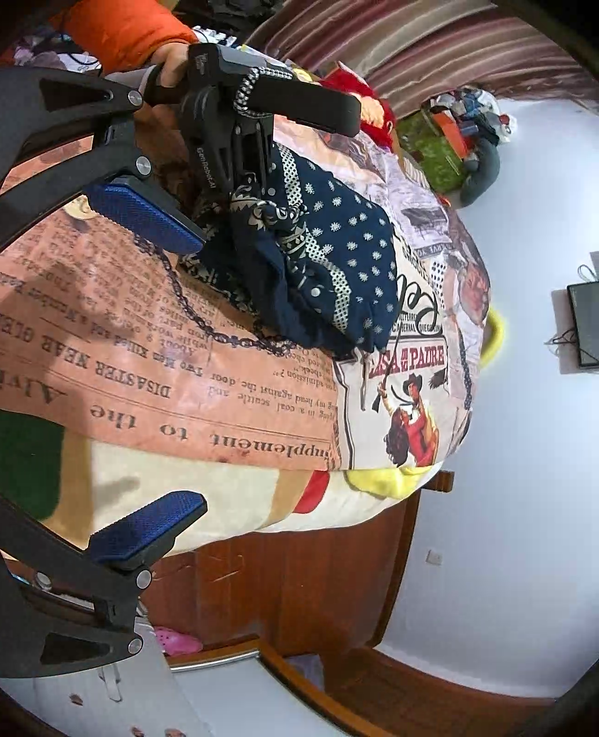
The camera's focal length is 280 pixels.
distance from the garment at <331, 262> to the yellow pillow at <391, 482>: 357 mm
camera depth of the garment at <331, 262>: 253 mm
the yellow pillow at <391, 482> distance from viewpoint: 423 mm
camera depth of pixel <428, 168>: 1227 mm
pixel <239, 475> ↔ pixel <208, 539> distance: 85 mm
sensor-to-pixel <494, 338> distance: 1155 mm
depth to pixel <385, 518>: 1303 mm
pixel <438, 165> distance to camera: 1170 mm
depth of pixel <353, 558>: 1151 mm
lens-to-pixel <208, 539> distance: 243 mm
